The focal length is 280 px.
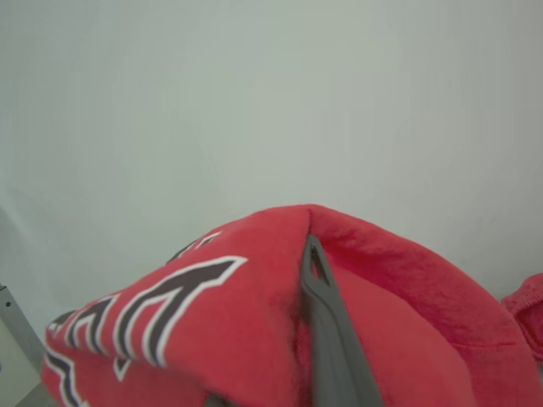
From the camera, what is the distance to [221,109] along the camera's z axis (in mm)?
600

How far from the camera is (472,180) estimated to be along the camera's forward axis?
0.507 meters

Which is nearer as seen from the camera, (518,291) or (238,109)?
(518,291)

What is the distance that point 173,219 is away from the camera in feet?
2.334

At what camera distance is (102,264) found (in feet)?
2.690

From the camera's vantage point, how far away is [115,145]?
2.273 ft

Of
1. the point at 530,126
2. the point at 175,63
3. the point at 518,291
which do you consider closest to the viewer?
the point at 518,291

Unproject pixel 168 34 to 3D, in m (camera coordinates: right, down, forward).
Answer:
(-0.202, -0.335, 0.584)

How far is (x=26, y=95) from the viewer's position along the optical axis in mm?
717

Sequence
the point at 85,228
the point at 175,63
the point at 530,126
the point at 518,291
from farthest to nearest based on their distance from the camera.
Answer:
the point at 85,228 > the point at 175,63 > the point at 530,126 > the point at 518,291

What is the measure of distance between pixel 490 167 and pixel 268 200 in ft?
1.498

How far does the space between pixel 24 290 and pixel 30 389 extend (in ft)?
1.089

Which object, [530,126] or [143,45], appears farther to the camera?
[143,45]

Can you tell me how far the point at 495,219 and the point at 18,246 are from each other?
1.299 metres

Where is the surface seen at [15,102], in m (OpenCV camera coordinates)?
(-0.633, -0.249, 0.733)

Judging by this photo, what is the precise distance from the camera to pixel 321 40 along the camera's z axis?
0.513 m

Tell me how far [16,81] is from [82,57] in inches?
8.35

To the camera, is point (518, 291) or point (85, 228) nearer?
point (518, 291)

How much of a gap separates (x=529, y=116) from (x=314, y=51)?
1.348 ft

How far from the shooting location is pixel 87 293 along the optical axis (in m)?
0.872

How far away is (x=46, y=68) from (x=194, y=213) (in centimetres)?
47.0

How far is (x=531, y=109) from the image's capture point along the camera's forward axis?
445mm

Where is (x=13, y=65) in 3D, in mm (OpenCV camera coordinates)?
(-611, -328, 703)
